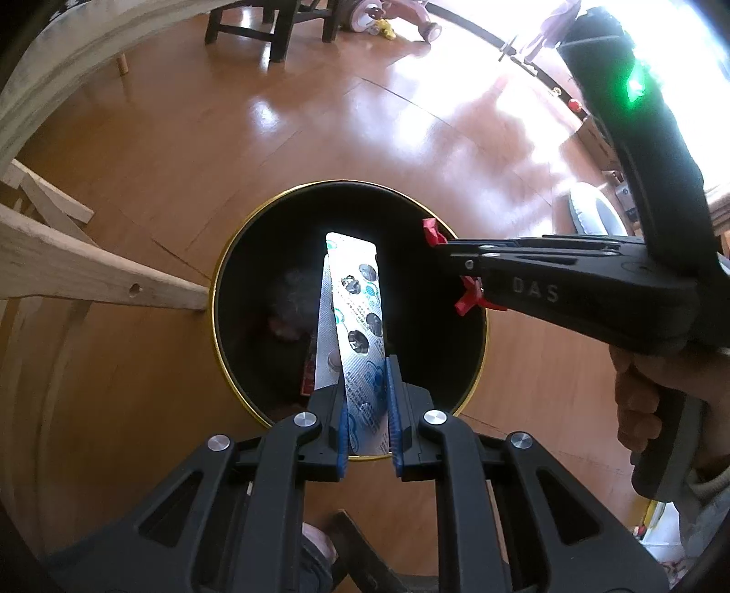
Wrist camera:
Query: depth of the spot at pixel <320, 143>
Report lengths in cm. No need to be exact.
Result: 60 cm
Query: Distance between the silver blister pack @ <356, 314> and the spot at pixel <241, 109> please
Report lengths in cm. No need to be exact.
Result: 74 cm
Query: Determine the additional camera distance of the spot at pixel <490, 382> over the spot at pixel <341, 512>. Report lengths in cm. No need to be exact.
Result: 17 cm
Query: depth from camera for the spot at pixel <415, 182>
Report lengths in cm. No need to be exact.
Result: 66 cm
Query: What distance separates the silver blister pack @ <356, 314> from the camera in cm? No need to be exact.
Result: 13 cm
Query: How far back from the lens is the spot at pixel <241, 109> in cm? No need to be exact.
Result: 57 cm
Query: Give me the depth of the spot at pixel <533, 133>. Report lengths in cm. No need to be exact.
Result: 108 cm
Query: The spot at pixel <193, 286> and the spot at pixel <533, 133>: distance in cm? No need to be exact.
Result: 157 cm
